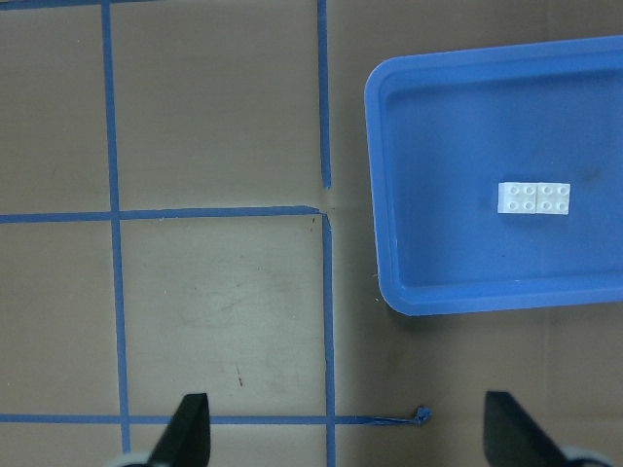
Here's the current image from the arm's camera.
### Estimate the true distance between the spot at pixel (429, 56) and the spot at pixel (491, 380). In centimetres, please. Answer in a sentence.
The 3D distance between the spot at pixel (429, 56) and the spot at pixel (491, 380) comes to 35.4 cm.

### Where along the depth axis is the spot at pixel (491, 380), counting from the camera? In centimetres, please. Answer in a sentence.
The distance from the camera to the spot at pixel (491, 380) is 50.1 cm.

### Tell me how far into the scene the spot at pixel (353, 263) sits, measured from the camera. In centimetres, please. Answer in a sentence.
The distance from the camera to the spot at pixel (353, 263) comes out to 50.3 cm.

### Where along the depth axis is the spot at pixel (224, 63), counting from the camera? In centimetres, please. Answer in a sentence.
Looking through the camera, the spot at pixel (224, 63) is about 50.0 cm away.

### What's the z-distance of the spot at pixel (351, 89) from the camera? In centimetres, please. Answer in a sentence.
Looking through the camera, the spot at pixel (351, 89) is about 49.3 cm away.

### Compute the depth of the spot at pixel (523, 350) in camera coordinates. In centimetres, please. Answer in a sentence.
From the lens, the spot at pixel (523, 350) is about 49.7 cm away.

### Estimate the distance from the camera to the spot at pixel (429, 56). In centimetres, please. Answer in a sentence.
From the viewpoint of this photo, the spot at pixel (429, 56) is 45.6 cm away.

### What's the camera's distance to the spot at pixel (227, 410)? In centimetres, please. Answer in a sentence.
The z-distance from the camera to the spot at pixel (227, 410) is 52.1 cm.

